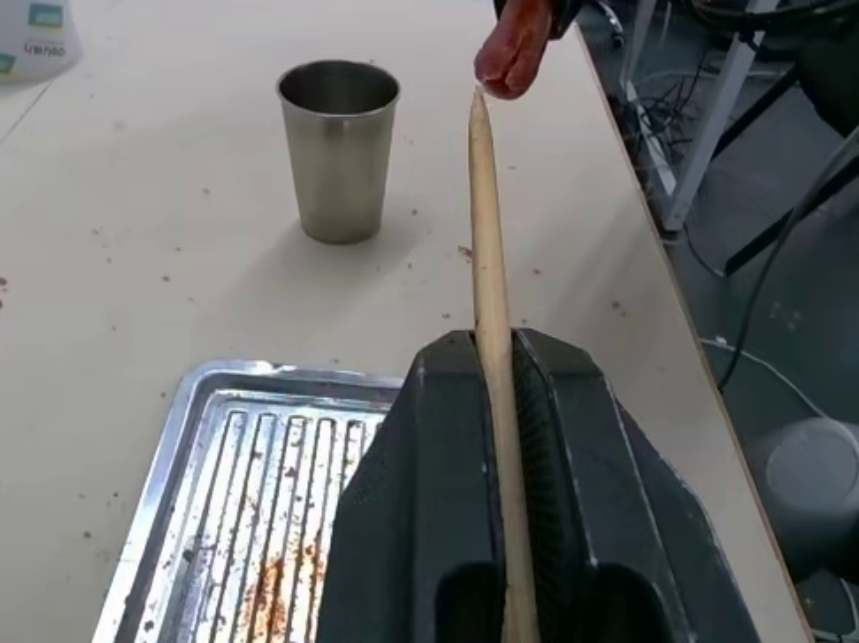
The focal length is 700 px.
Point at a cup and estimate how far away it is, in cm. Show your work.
Pixel: (338, 147)
Endpoints: (339, 60), (339, 242)
Apparent size = 242 - 60 = 182 px
True size ≈ 9.7 cm
Distance from the camera = focal length × true size / apparent size = 700 × 9.7 / 182 = 37.3 cm
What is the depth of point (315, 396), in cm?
29.7
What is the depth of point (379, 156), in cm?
36.0
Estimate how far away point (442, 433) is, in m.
0.069
